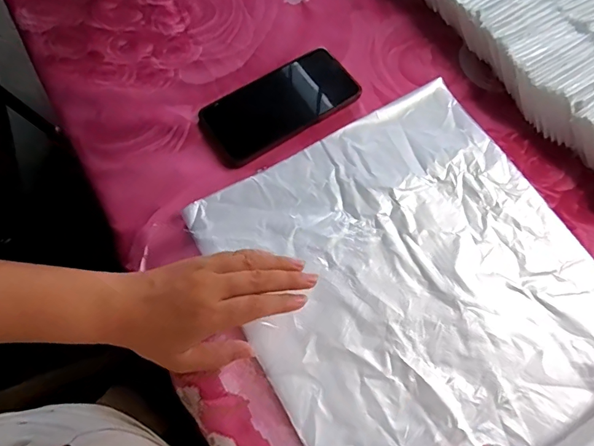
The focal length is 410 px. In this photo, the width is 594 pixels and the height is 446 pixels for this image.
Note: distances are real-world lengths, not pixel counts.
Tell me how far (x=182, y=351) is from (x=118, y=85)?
29.9cm

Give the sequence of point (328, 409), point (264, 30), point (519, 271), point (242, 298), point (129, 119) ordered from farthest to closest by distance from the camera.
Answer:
point (264, 30), point (129, 119), point (519, 271), point (328, 409), point (242, 298)

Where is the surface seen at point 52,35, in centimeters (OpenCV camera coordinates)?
(-27.4, -21.0, 46.1)

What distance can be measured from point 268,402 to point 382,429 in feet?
0.30

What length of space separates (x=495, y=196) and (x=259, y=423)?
29.7 cm

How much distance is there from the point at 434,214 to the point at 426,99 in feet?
0.42

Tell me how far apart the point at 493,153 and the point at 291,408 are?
1.010ft

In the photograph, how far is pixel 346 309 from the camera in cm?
36.2

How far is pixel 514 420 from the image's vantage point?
1.103 ft

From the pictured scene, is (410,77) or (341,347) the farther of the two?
(410,77)

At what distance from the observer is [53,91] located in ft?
1.44

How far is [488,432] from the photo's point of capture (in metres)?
0.33

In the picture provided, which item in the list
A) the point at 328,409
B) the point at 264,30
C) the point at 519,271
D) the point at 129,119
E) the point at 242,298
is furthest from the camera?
the point at 264,30

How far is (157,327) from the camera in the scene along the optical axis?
290mm

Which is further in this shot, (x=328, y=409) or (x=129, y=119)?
(x=129, y=119)

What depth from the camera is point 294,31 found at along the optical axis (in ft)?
1.55

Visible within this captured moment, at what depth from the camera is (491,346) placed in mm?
354

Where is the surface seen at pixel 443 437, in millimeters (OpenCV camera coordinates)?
(115, 167, 329)

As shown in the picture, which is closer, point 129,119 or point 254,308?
point 254,308

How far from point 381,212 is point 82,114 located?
1.047 feet

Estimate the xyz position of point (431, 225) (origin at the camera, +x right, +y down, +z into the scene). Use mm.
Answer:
(127, 2, 390)

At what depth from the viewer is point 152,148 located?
16.50 inches

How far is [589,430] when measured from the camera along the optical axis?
32.0 centimetres
